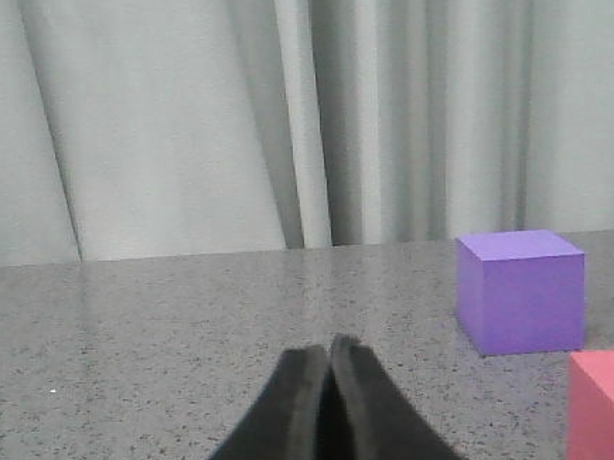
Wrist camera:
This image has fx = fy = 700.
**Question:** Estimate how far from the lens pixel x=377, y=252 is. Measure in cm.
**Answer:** That's 64.9 cm.

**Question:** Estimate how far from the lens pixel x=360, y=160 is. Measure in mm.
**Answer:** Roughly 673 mm.

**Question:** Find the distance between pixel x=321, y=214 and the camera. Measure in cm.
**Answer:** Somewhere near 67.7 cm.

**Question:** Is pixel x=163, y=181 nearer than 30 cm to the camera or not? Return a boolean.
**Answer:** false

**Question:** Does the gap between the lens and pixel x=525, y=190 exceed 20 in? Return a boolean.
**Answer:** true

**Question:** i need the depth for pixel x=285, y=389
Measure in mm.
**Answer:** 95 mm or so.

